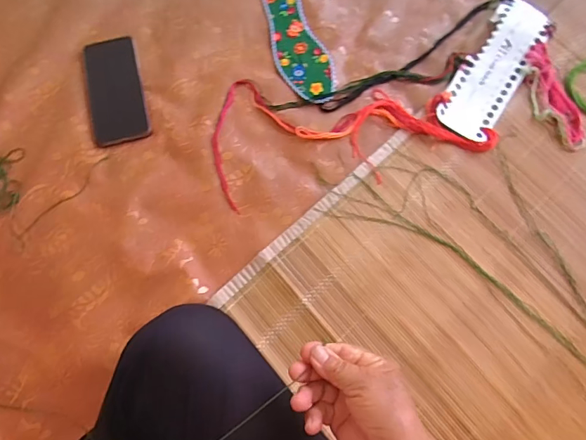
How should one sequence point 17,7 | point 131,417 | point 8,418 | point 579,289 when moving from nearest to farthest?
point 131,417 → point 8,418 → point 579,289 → point 17,7

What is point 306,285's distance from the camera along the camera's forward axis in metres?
0.541

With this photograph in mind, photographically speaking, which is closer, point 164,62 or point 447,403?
point 447,403

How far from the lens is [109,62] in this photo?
602 millimetres

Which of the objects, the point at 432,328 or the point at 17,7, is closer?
the point at 432,328

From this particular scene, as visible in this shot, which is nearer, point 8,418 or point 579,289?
point 8,418

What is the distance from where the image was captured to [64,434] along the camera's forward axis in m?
0.477

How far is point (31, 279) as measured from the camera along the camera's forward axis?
517 mm

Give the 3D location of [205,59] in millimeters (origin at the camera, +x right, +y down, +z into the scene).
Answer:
(-127, -232, 613)

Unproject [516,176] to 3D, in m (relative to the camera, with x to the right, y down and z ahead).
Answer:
(0.306, -0.061, 0.602)

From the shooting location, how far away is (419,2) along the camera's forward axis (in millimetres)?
668

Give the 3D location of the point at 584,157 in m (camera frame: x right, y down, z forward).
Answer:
(0.406, -0.087, 0.611)

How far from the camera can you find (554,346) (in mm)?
541

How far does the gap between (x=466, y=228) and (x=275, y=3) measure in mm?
429

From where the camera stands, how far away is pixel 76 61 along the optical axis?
605mm

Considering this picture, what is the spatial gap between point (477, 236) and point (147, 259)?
0.426 metres

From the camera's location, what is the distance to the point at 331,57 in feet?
2.039

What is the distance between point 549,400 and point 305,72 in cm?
51.9

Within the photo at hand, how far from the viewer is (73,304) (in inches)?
20.18

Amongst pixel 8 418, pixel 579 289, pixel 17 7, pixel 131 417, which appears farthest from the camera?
pixel 17 7

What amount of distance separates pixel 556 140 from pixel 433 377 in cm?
37.4

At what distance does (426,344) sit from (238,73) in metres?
0.440

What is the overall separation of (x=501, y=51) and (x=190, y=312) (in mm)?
568
